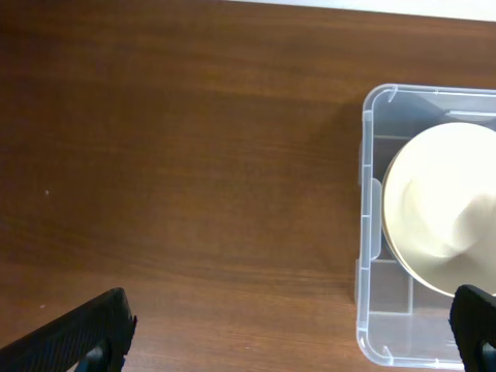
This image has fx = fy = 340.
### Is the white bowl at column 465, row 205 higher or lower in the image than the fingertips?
Higher.

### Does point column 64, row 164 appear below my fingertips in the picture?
No.

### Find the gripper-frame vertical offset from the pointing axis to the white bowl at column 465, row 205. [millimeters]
Down 142 millimeters.

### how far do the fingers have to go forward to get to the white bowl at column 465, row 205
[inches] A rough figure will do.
12 inches.

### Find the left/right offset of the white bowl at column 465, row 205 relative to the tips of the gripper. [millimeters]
Right 222 millimeters.

